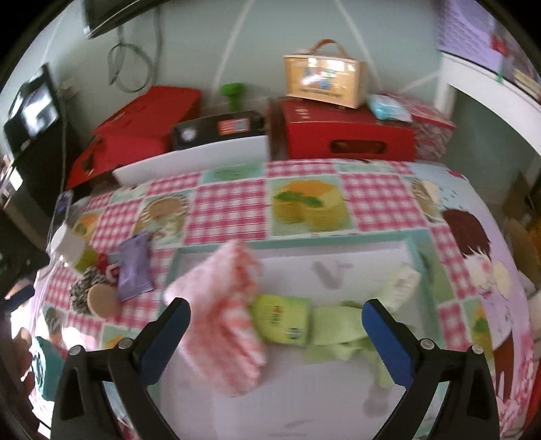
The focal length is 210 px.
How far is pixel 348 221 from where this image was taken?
10.76 inches

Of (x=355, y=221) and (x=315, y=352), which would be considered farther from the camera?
(x=355, y=221)

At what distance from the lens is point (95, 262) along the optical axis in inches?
9.84

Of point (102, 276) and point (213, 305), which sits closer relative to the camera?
point (213, 305)

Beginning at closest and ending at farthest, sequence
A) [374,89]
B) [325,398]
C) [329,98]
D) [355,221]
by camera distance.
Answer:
1. [325,398]
2. [355,221]
3. [329,98]
4. [374,89]

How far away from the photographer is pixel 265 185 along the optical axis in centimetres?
32.8

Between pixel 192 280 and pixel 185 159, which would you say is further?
pixel 185 159

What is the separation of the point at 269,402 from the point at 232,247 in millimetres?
156

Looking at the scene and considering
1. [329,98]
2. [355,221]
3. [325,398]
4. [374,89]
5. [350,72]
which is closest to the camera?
[325,398]

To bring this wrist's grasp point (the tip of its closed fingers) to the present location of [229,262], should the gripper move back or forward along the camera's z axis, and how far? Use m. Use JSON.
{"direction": "forward", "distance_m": 0.052}

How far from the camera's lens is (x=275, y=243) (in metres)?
0.235

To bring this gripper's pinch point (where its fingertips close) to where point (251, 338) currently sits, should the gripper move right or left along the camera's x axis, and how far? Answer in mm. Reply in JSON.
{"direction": "left", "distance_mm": 21}

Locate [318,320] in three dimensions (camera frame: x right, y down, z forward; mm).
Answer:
(40, 75, 176)

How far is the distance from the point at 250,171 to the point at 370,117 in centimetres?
33.5

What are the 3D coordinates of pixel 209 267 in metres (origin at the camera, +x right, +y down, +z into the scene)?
(-0.057, 0.026, 0.179)

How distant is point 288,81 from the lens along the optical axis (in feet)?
1.477

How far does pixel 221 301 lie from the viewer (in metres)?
0.167

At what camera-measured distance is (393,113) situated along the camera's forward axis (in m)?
0.378

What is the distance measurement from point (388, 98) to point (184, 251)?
605mm

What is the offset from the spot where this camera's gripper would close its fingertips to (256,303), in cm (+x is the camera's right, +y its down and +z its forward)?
(-1.8, 2.5, 6.2)

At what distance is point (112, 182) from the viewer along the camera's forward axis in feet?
1.822

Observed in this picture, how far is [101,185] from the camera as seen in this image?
557mm

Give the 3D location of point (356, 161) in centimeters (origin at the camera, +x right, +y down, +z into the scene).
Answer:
(15.6, -14.6, 35.5)

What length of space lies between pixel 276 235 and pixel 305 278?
2.81 inches

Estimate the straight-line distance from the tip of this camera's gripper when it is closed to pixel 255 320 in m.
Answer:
0.067

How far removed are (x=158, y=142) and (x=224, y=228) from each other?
0.278m

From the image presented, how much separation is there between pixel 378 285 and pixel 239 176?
27.7 centimetres
